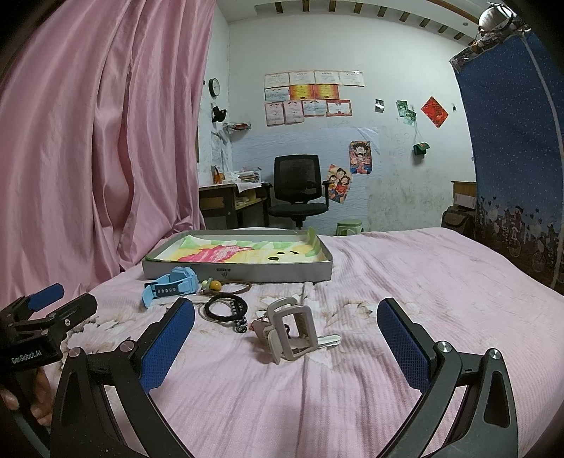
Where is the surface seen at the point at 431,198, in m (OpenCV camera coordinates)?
(1.740, -0.466, 2.098)

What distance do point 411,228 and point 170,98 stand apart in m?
2.560

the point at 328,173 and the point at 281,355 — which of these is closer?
the point at 281,355

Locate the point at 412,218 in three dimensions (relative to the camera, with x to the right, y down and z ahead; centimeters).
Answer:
(148.8, -22.0, 218.4)

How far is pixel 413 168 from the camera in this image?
2058 mm

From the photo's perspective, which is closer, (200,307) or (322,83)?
(200,307)

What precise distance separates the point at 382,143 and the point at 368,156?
25.3 centimetres

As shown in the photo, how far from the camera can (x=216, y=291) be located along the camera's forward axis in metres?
0.294

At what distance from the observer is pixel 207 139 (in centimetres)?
163.5

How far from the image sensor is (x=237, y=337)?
206 millimetres

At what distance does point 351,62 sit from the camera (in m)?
1.841

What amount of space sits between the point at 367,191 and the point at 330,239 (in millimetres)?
1812

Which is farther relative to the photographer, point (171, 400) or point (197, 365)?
point (197, 365)

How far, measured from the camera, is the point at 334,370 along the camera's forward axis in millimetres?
159

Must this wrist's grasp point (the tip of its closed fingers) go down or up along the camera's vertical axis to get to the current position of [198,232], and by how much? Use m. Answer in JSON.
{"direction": "up", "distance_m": 0.051}

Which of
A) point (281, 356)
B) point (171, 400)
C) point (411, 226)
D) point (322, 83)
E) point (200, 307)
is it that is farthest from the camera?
point (411, 226)

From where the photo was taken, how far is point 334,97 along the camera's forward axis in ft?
6.540

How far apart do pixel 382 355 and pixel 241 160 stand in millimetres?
2360

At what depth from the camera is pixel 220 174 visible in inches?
69.52

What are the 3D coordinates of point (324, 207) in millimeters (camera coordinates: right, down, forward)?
(344, -251, 1784)

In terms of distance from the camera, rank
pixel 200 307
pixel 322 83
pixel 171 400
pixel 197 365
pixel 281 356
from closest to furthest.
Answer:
pixel 171 400, pixel 197 365, pixel 281 356, pixel 200 307, pixel 322 83

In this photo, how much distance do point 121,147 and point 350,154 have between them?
83.22 inches

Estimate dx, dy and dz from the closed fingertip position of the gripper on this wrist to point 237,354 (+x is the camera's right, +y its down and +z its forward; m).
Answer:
(-0.044, 0.073, 0.049)

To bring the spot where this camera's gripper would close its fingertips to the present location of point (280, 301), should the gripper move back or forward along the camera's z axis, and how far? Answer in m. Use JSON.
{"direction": "forward", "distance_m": 0.076}

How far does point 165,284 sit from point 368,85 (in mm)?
2700

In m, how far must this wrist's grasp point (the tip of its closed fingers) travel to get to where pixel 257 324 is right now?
0.094

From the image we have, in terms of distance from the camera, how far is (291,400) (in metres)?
0.127
